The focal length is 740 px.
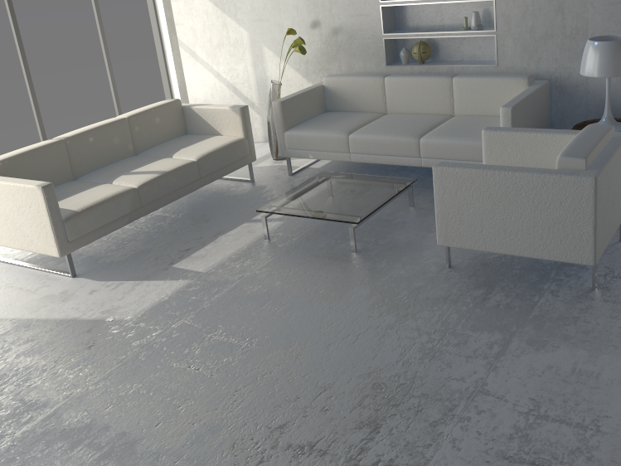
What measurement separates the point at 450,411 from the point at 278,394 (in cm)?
71

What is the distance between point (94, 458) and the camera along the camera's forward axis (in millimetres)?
2807

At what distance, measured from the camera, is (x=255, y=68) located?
657 cm

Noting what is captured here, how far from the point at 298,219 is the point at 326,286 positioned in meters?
1.05

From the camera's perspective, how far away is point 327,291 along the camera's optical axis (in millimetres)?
3833

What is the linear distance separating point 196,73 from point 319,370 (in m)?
4.51

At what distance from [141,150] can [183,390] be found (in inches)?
110

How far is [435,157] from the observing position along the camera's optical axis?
4.94 metres

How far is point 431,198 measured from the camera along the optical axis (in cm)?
490

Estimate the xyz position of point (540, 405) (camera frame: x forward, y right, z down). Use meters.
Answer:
(2.74, 0.86, 0.64)

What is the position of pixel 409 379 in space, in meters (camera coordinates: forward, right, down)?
(3.01, 0.40, 0.60)

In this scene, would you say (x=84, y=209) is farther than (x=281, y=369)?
Yes

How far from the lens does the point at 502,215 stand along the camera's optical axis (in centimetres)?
353

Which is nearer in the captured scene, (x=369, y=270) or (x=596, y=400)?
(x=596, y=400)

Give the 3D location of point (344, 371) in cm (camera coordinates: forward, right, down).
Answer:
(313, 14, 58)

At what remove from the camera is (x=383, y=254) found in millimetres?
4173

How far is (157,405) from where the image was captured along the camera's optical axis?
121 inches

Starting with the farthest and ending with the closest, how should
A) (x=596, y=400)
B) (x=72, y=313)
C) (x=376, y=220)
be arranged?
(x=376, y=220) > (x=72, y=313) > (x=596, y=400)

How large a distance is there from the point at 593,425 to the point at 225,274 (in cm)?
222

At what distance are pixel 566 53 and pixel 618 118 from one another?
1.92 feet

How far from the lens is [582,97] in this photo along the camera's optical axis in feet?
16.6

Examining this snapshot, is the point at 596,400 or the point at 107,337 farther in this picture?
the point at 107,337

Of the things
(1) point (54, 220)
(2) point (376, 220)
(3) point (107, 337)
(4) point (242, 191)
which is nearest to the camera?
(3) point (107, 337)
